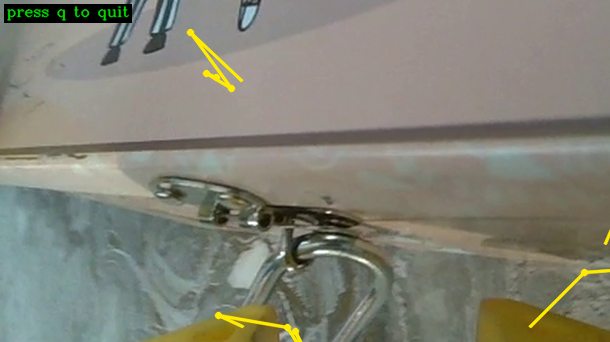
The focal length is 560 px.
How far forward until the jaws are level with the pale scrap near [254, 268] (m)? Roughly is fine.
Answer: Approx. 0.07 m.
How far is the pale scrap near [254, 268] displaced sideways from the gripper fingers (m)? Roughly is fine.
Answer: I'd say 0.04 m left.
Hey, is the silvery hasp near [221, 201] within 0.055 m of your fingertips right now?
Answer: yes
